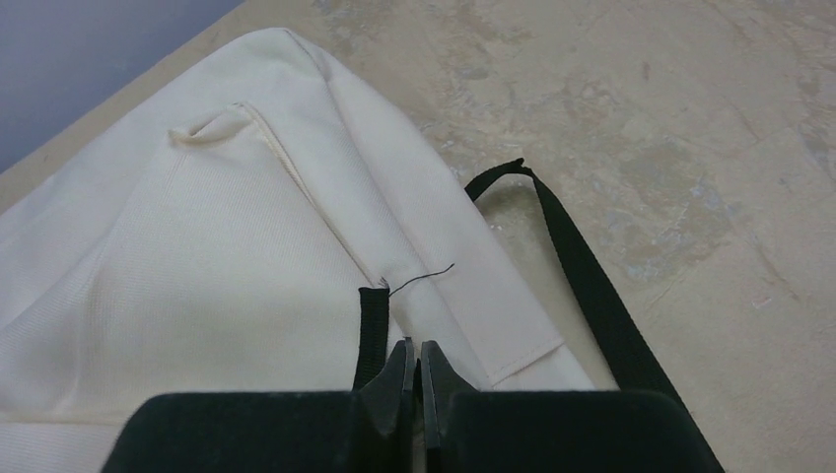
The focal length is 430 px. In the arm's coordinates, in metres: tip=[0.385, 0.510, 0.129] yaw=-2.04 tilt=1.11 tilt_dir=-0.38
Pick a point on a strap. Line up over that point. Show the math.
Strap: pixel (373, 296)
Going straight down, the gripper lands at: (453, 370)
Gap right in the image ≈ -0.020 m
Gap up in the image ≈ 0.021 m
Image right, in the arm's axes = (cos(yaw), sin(yaw)) = (cos(-2.04), sin(-2.04)) = (-0.452, -0.892)
Image up, in the arm's axes = (-sin(yaw), cos(yaw)) = (0.892, -0.452)
Move = gap right × image right + gap up × image up = -0.020 × (-0.452, -0.892) + 0.021 × (0.892, -0.452) = (0.028, 0.008) m
Target = tip + move = (0.385, 0.510) + (0.028, 0.008) = (0.413, 0.518) m
Distance to move = √(0.028² + 0.008²) = 0.029 m
Lined up to begin with (within 0.02 m)? 0.029 ≥ 0.02, so no
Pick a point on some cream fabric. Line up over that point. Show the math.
Cream fabric: pixel (265, 194)
Going straight down, the gripper lands at: (453, 370)
Gap right in the image ≈ -0.069 m
Gap up in the image ≈ 0.067 m
Image right, in the arm's axes = (cos(yaw), sin(yaw)) = (cos(-2.04), sin(-2.04)) = (-0.452, -0.892)
Image up, in the arm's axes = (-sin(yaw), cos(yaw)) = (0.892, -0.452)
Move = gap right × image right + gap up × image up = -0.069 × (-0.452, -0.892) + 0.067 × (0.892, -0.452) = (0.091, 0.031) m
Target = tip + move = (0.385, 0.510) + (0.091, 0.031) = (0.476, 0.541) m
Distance to move = √(0.091² + 0.031²) = 0.096 m
Lined up to begin with (within 0.02 m)? 0.096 ≥ 0.02, so no
